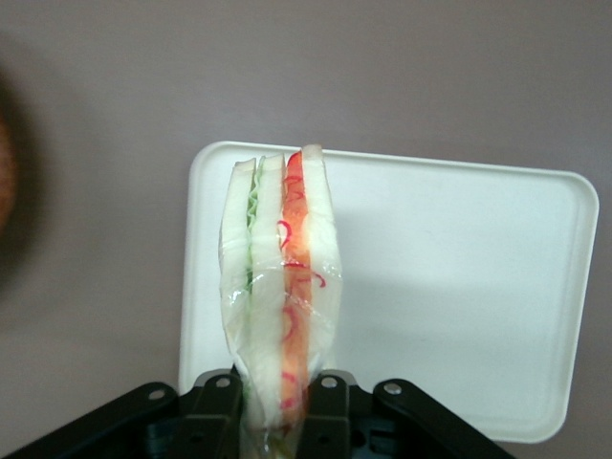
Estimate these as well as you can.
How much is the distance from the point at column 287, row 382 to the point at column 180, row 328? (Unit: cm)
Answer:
28.0 cm
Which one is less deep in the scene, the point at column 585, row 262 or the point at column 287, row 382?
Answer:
the point at column 287, row 382
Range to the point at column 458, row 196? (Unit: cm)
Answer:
35.1 cm
